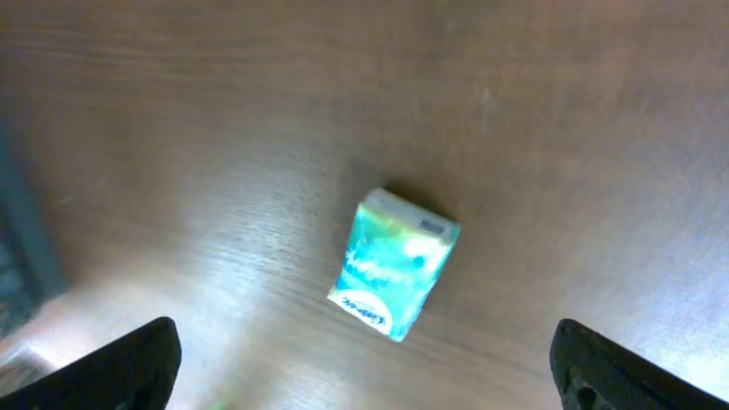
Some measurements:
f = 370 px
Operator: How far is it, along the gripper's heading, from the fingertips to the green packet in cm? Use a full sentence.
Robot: Only counting the approach direction, the green packet is forward of the fingertip plane by 8.8 cm.
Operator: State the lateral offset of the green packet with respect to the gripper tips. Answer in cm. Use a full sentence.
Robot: The lateral shift required before the jaws line up with the green packet is 2.0 cm right.
